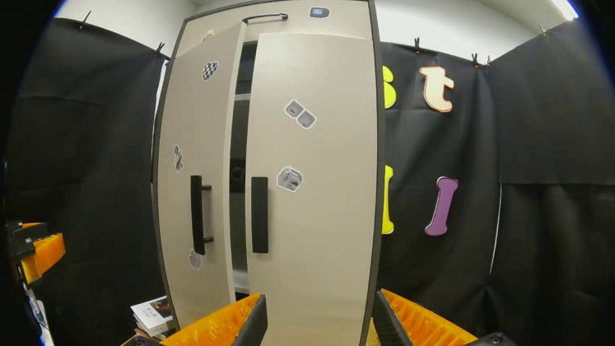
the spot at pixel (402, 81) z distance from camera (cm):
101.4
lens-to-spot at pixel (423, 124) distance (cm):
99.3
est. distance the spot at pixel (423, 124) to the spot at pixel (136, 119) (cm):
131.3
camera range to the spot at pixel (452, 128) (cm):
98.3
